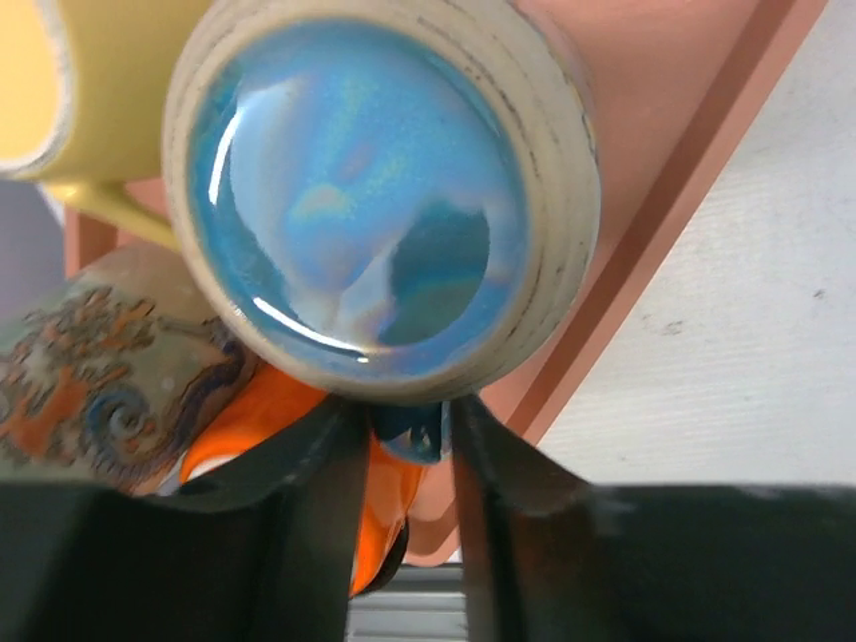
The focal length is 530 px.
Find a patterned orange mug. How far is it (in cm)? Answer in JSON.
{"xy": [107, 388], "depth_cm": 16.6}
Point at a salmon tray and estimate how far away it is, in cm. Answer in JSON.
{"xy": [669, 201], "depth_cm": 16.8}
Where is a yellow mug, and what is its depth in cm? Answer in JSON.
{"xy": [67, 94], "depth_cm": 11.2}
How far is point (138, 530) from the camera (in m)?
0.04
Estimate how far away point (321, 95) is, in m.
0.09
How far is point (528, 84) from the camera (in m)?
0.08
